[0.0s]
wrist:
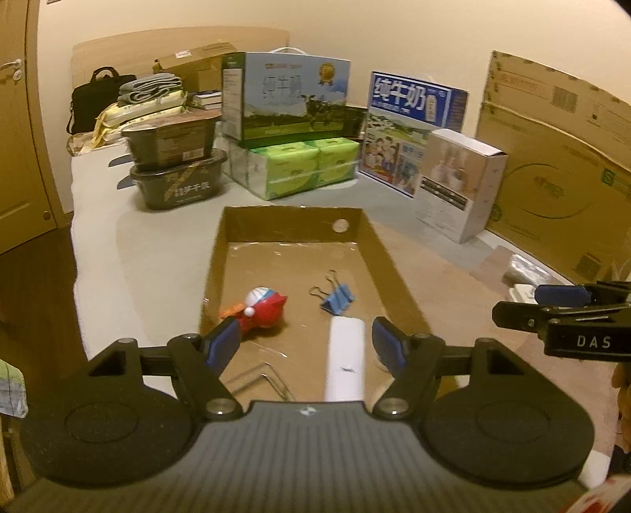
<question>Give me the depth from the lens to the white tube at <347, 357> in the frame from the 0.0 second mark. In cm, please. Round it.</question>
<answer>roughly 28 cm</answer>
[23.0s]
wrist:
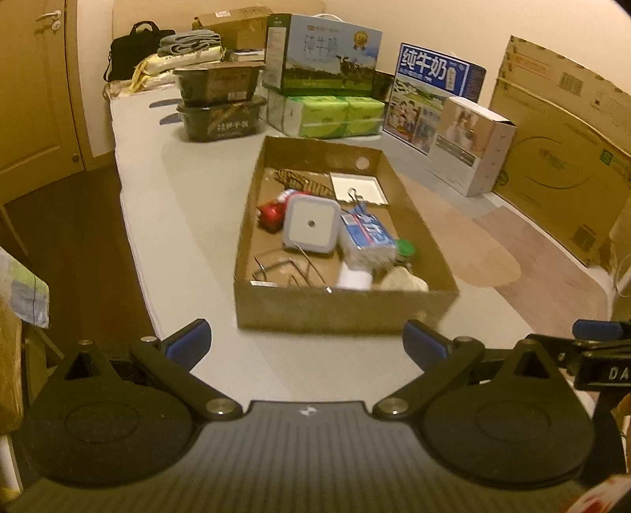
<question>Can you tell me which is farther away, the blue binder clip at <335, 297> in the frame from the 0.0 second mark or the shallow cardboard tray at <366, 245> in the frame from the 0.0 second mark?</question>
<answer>the shallow cardboard tray</answer>
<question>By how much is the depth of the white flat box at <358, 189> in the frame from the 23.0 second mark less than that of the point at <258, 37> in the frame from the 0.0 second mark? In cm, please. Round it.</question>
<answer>94 cm</answer>
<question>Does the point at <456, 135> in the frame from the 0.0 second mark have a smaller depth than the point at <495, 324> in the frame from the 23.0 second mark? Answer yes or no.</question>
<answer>no</answer>
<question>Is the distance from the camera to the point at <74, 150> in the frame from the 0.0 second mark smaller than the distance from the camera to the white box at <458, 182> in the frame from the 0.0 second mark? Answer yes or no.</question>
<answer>no</answer>
